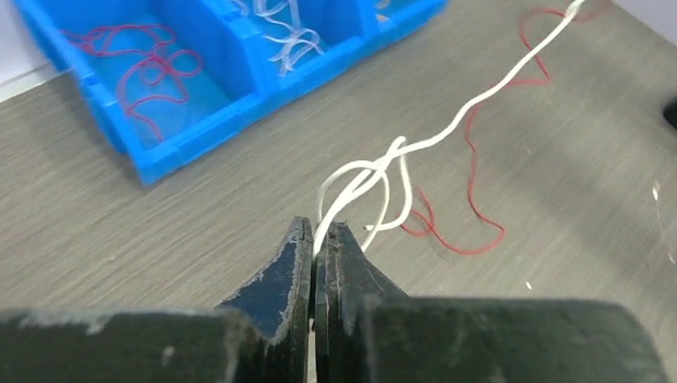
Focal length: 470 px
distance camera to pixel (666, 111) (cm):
65
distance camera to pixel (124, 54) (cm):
54
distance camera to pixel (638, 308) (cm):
51
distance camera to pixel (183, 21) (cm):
53
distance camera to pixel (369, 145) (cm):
55
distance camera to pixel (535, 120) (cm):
61
